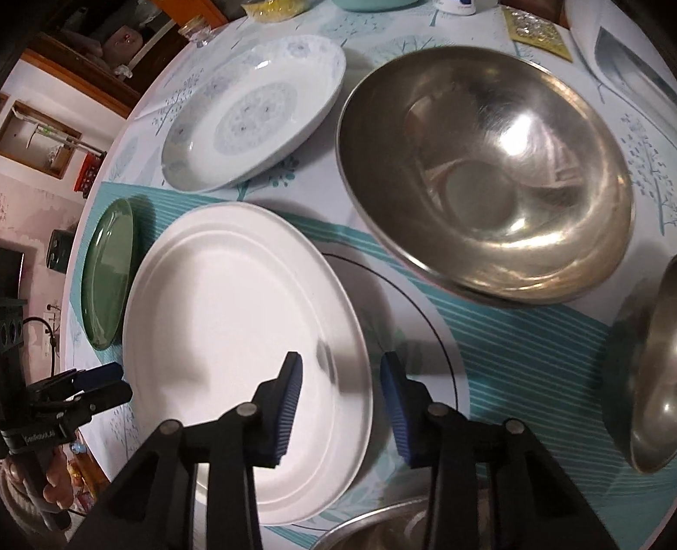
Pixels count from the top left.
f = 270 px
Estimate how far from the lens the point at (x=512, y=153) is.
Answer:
roughly 0.092 m
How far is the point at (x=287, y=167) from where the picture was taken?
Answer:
roughly 0.171 m
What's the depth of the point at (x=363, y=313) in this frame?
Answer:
roughly 0.139 m
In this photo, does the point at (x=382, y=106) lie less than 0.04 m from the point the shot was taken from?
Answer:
nope
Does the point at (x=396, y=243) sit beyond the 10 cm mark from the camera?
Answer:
nope
